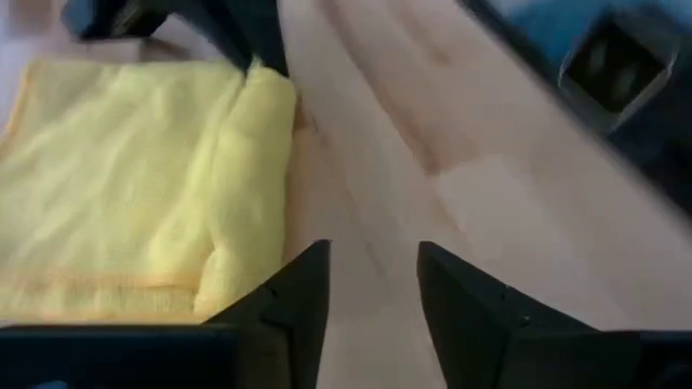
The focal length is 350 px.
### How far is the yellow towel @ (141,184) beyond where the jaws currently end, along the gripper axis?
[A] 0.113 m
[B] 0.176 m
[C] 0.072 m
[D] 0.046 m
C

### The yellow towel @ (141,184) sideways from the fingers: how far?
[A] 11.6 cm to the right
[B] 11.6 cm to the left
B

